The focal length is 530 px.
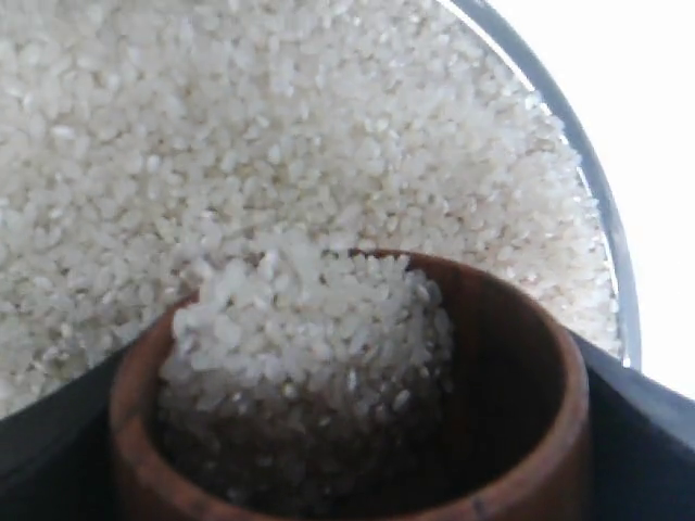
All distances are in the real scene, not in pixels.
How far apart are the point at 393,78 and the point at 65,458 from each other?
10.5 centimetres

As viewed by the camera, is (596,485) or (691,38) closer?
(596,485)

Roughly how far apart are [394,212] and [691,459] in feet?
0.272

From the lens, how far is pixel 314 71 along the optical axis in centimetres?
12.5

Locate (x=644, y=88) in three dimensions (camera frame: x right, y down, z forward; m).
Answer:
(0.100, -0.050, 0.181)

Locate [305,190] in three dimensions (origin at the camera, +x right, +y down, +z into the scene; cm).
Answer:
(-1.0, -1.1, 12.6)

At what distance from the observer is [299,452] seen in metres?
0.093

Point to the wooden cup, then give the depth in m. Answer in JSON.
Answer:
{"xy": [527, 326], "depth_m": 0.100}

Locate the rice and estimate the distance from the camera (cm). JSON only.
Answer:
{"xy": [272, 130], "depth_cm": 12.2}

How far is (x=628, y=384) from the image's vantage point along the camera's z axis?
0.266ft

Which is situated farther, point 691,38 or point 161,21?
point 691,38

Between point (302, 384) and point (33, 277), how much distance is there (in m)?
0.059

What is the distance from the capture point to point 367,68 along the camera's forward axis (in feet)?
0.428

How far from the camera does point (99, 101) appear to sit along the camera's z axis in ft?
0.361

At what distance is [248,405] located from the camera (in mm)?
90

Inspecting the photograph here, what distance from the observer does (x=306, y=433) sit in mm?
93

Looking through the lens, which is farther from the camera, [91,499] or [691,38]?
[691,38]

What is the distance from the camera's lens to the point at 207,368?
3.57 inches
